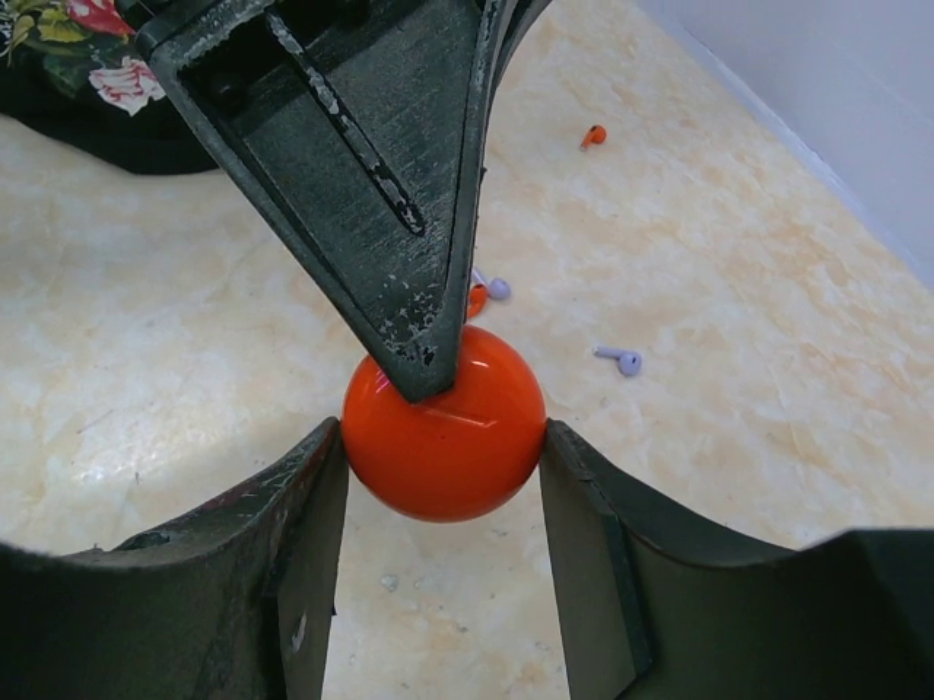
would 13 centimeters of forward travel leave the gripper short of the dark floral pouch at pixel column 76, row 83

yep

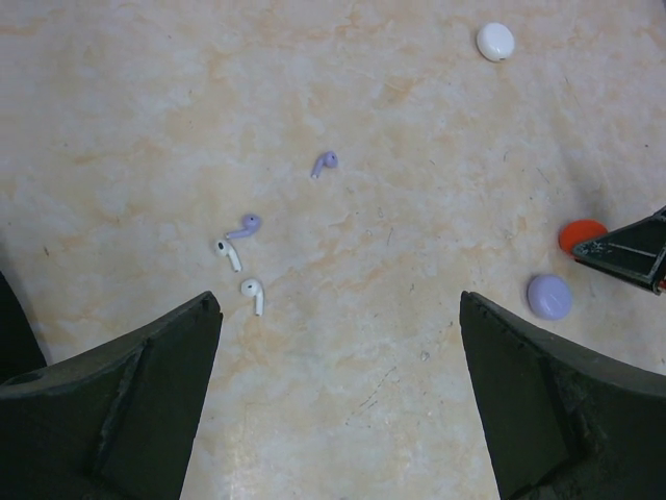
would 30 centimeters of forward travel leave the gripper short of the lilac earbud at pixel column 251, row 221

nope

